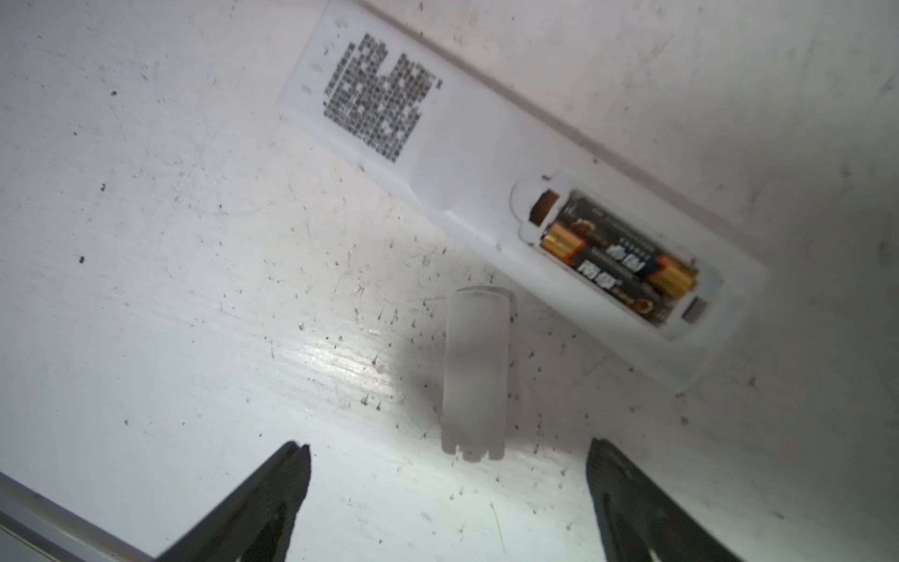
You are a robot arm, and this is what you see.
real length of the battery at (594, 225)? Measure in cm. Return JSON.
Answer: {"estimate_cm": 4.6}
